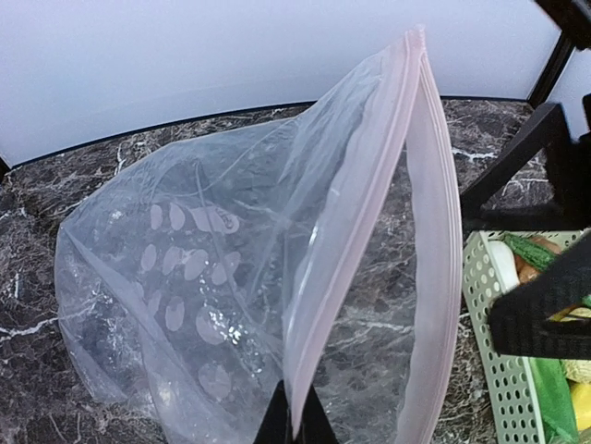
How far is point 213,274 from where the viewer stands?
299 mm

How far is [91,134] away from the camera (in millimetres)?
477

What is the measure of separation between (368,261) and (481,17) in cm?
47.1

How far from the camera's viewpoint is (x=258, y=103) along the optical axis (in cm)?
50.1

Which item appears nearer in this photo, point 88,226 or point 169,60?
point 88,226

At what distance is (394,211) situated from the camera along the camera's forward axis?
37.2 cm

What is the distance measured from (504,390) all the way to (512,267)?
12.4 cm

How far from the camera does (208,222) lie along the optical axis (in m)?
0.327

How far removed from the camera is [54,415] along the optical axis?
0.239 m

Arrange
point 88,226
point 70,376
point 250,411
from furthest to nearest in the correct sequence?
1. point 88,226
2. point 70,376
3. point 250,411

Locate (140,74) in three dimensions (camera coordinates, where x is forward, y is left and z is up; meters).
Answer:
(0.414, 0.225, 0.227)

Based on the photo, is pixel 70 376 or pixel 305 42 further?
pixel 305 42

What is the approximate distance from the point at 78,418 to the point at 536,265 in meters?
0.510

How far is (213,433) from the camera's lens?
0.235 metres

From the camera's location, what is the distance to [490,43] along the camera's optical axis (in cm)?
44.1

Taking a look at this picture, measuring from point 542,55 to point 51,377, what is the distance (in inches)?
39.10

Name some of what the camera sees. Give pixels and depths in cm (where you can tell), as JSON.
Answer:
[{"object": "pink-tinted zipper", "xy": [355, 212]}, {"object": "basket", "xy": [494, 379], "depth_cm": 24.1}]

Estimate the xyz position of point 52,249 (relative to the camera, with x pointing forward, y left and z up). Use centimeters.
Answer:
(35.2, 32.4, -3.6)
